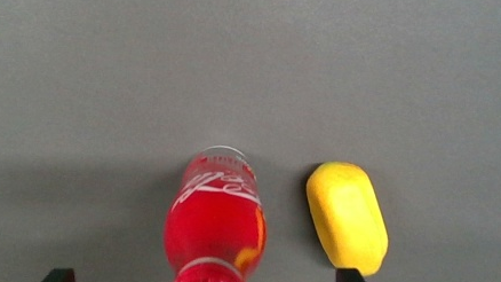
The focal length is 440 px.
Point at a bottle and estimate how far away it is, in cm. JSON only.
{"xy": [214, 225], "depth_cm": 19.5}
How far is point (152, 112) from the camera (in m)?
0.321
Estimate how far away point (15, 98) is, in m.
0.319
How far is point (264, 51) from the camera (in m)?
0.316
